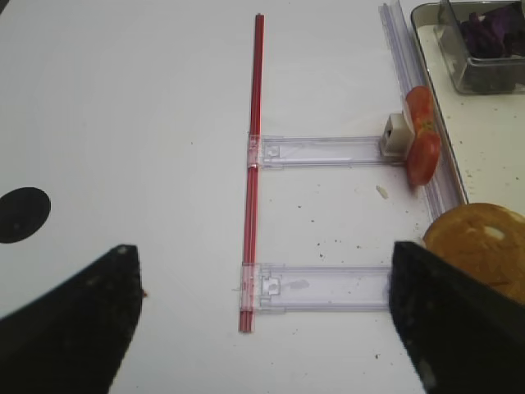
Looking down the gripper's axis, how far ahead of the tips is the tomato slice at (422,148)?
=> Something like 9 inches.
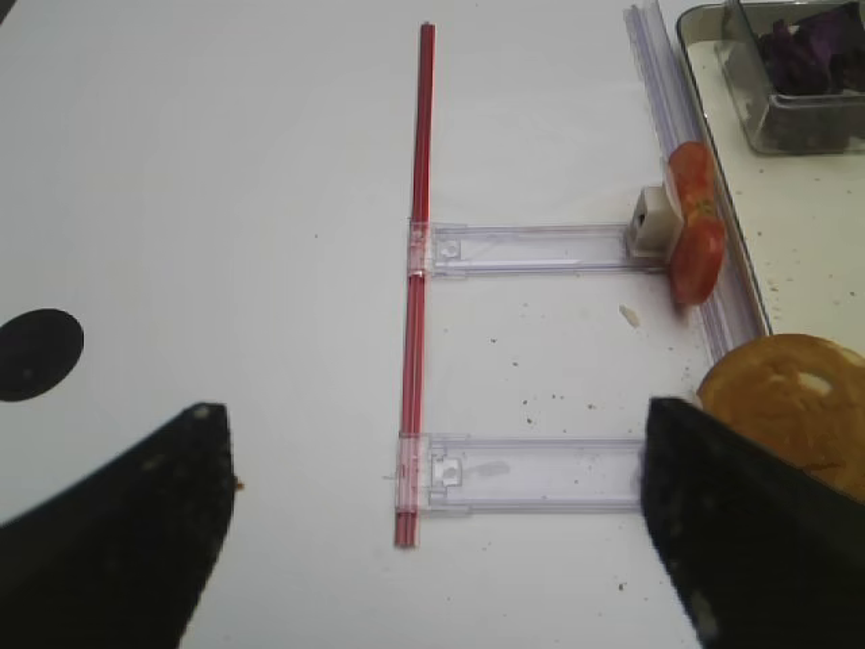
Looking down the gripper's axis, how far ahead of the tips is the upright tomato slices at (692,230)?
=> Something like 9 inches.
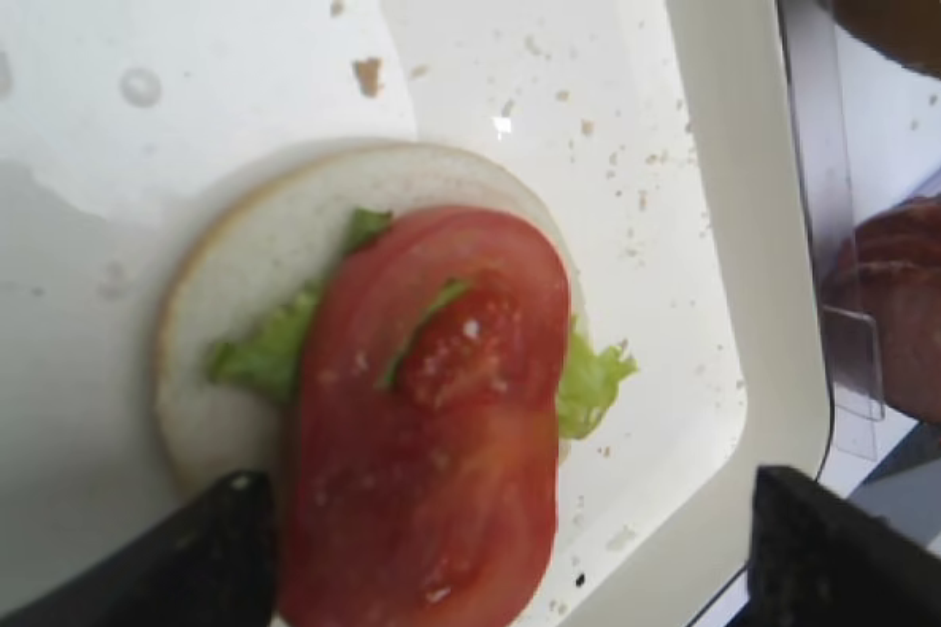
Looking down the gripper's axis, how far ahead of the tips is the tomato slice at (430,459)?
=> Something like 1 inch.
